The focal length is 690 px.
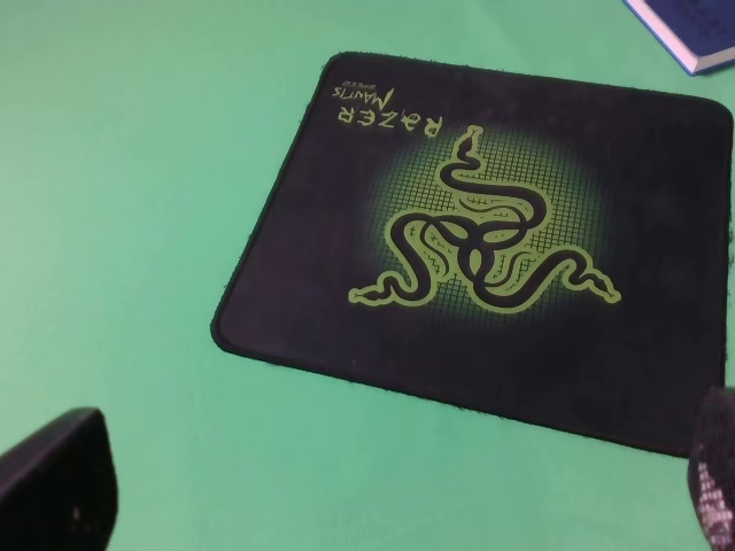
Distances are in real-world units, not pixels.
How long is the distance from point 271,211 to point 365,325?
0.10 metres

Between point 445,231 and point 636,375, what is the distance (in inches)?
5.34

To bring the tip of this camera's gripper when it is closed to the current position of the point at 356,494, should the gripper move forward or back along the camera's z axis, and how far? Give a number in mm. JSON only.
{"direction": "forward", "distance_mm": 224}

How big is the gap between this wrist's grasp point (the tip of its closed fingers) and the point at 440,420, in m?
0.25

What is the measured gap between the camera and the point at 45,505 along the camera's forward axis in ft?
0.29

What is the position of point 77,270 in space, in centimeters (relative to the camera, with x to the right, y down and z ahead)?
(-18.0, -0.6, 42.5)

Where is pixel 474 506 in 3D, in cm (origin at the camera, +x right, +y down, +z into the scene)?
(4.9, 11.0, 34.1)

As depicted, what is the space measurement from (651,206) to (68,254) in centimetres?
35.7

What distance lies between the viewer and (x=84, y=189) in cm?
45.7

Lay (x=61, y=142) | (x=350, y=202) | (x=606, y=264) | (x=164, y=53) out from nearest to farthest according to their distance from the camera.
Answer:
(x=606, y=264), (x=350, y=202), (x=61, y=142), (x=164, y=53)

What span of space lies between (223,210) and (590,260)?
227 millimetres

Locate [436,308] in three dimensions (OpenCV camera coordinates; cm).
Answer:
(3.6, 1.6, 39.6)

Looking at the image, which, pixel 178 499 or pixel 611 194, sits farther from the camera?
pixel 611 194

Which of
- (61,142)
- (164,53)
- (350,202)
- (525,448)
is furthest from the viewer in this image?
(164,53)

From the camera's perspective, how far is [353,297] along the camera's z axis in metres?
0.40

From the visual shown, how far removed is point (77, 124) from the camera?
48.8 centimetres

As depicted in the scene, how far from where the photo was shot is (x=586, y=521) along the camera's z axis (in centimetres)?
33.5

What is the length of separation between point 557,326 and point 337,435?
0.443 feet

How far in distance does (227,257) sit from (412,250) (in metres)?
0.11

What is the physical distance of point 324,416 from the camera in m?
0.37

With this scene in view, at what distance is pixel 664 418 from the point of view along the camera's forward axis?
110 millimetres

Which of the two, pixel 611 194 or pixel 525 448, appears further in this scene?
pixel 611 194

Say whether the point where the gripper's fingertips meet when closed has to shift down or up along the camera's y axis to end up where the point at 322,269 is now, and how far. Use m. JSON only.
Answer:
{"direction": "up", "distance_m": 0.037}

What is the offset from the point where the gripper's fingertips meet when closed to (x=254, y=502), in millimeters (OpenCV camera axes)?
(-63, 80, 224)

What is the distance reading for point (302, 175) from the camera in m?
0.45

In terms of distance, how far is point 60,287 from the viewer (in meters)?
0.42

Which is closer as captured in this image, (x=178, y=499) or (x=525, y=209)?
(x=178, y=499)
